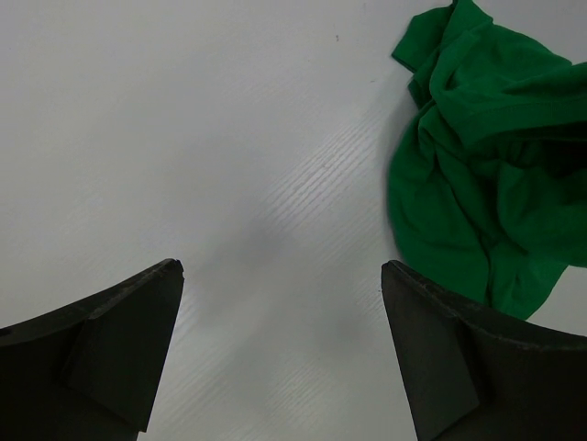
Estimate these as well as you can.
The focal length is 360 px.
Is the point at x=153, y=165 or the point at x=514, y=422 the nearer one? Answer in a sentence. When the point at x=153, y=165 and the point at x=514, y=422 are compared by distance to the camera, the closer is the point at x=514, y=422.
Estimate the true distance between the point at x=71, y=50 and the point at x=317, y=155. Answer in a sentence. From the point at x=71, y=50 to the point at x=317, y=155 it is 8.6 inches.
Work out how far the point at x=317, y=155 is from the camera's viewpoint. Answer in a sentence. The distance between the lens and the point at x=317, y=155 is 12.3 inches.
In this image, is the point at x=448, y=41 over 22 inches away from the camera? No.
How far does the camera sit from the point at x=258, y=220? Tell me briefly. The depth of the point at x=258, y=220 is 11.7 inches.
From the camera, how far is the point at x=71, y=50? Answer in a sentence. The estimated depth of the point at x=71, y=50 from the camera is 11.4 inches.
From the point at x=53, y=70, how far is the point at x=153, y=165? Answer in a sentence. The real-world distance between the point at x=53, y=70 and the point at x=153, y=165 is approximately 4.3 inches.
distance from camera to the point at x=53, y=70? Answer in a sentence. In camera coordinates, the point at x=53, y=70 has a depth of 11.2 inches.
